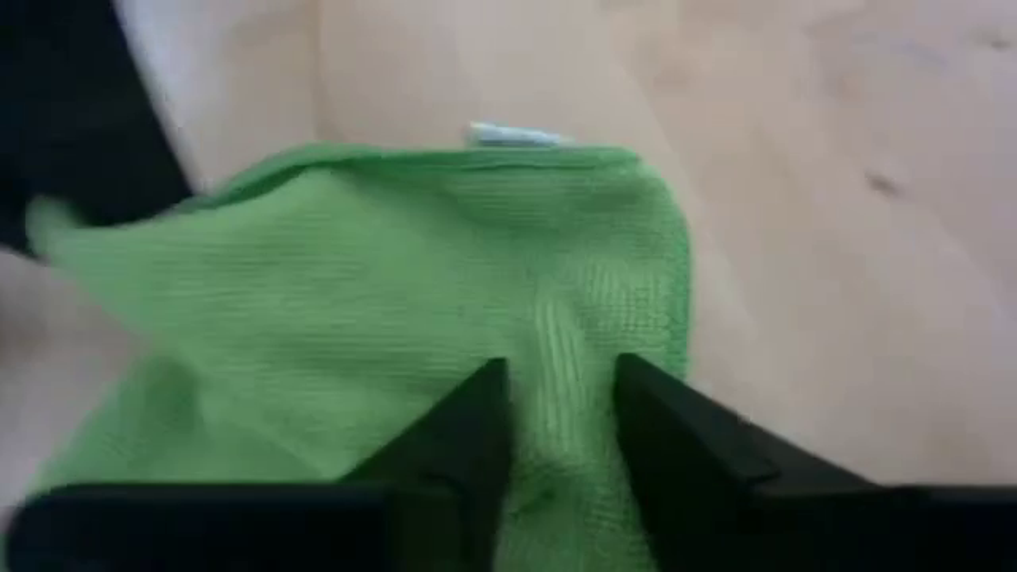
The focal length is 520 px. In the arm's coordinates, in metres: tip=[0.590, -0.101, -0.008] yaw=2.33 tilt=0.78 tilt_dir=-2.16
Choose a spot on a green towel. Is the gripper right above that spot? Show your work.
Green towel: at (329, 286)
Where the gripper would land: (561, 376)
Error right in the picture: about -0.046 m
Error up in the picture: about 0.018 m
Picture right, in the arm's axes = (cos(yaw), sin(yaw)) = (cos(2.33), sin(2.33)) = (-0.688, 0.725)
Picture up, in the arm's axes = (-sin(yaw), cos(yaw)) = (-0.725, -0.688)
Move = error right * picture right + error up * picture up = -0.046 * (-0.688, 0.725) + 0.018 * (-0.725, -0.688) = (0.019, -0.046) m
New position = tip + move = (0.590, -0.101) + (0.019, -0.046) = (0.609, -0.147) m
Distance to move = sqrt(0.019^2 + (-0.046)^2) = 0.050 m
Lined up (within 0.02 m)? 0.050 >= 0.02, so no
